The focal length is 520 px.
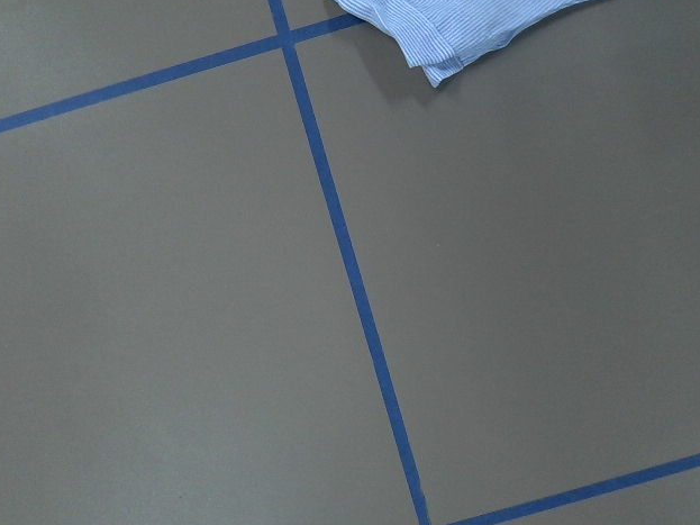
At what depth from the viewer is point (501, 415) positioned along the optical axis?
1.327 ft

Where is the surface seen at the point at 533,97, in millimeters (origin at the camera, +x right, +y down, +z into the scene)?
(139, -125, 397)

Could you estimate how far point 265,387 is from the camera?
407 millimetres

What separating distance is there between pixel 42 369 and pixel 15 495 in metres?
0.104

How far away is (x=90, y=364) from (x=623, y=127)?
0.449 meters

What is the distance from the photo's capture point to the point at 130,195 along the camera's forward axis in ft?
1.328

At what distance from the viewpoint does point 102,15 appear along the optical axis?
15.72 inches

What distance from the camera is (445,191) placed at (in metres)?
0.400

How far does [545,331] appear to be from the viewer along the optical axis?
15.84 inches

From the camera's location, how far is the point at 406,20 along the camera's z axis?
0.387m

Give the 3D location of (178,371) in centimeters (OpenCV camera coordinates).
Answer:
(-13.4, 8.5, 40.9)

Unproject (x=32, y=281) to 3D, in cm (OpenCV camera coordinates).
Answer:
(-24.9, 1.5, 40.9)

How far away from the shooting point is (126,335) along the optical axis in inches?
16.09

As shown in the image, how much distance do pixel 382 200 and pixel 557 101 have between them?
152 millimetres

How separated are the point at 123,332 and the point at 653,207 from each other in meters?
0.420

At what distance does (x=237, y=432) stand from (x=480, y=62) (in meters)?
0.340

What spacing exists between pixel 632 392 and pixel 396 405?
183 millimetres

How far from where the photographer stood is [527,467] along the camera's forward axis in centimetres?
40.6
